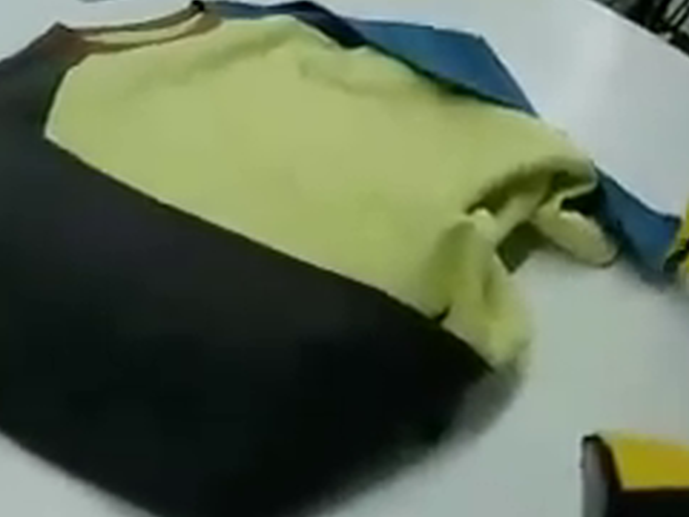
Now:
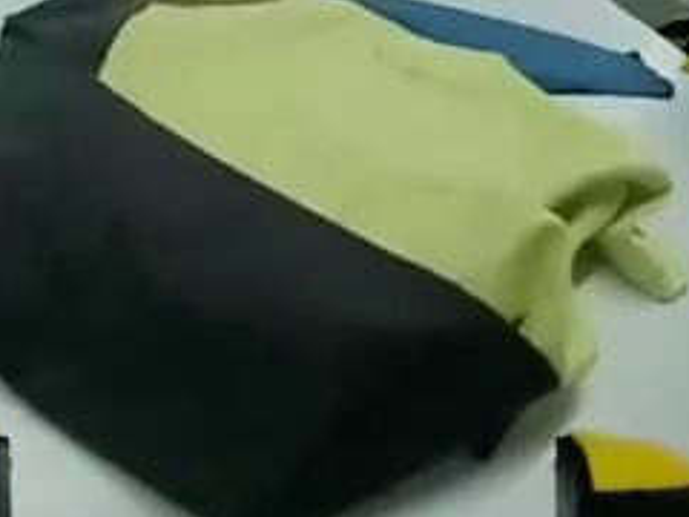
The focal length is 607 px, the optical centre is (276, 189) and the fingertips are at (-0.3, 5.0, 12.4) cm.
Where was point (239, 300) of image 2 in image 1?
[184, 328]
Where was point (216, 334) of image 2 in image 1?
[167, 361]
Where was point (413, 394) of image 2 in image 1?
[349, 393]
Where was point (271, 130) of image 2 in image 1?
[206, 165]
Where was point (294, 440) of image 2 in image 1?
[244, 446]
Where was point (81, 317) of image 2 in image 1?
[49, 360]
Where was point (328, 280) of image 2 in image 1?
[266, 299]
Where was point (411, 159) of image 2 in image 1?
[341, 175]
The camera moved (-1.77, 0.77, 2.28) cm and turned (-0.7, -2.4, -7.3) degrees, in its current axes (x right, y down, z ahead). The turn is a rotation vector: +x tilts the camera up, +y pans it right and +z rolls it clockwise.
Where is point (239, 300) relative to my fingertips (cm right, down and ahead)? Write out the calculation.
Match in image 1: (184, 328)
Lens distortion: small
Corrected for the turn = (184, 328) rotated by (0.7, 2.4, 7.3) degrees = (194, 308)
Disparity in x = 194 - 239 = -45 px
Pixels from centre = 194 - 276 = -82 px
Depth = (focal length * move right - pixels from centre * move ahead) / disparity = (607 * (-1.77) - (-82) * 2.28) / (-45) = (-1074.39 - (-186.96)) / (-45) = -887.43 / (-45) = 19.7 cm
Right of the camera = (x - centre x) * depth / focal length = (239 - 276) * 19.7 / 607 = -1.2 cm
Down from the camera = (y - centre y) * depth / focal length = (300 - 189) * 19.7 / 607 = 3.6 cm
From the fingertips = (right, down, depth) - fingertips = (-1.2, 3.6, 19.7) - (-0.3, 5.0, 12.4) = (-0.9, -1.4, 7.3) cm
Between the fingers? no
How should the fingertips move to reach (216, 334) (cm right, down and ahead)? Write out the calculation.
Match in image 1: (167, 361)
Lens distortion: too large to triangulate
Estimated depth: about 17.9 cm
Right of the camera = (x - centre x) * depth / focal length = (216 - 276) * 17.9 / 607 = -1.8 cm
Down from the camera = (y - centre y) * depth / focal length = (334 - 189) * 17.9 / 607 = 4.3 cm
From the fingertips = (right, down, depth) - fingertips = (-1.8, 4.3, 17.9) - (-0.3, 5.0, 12.4) = (-1.5, -0.7, 5.5) cm
Between the fingers? no
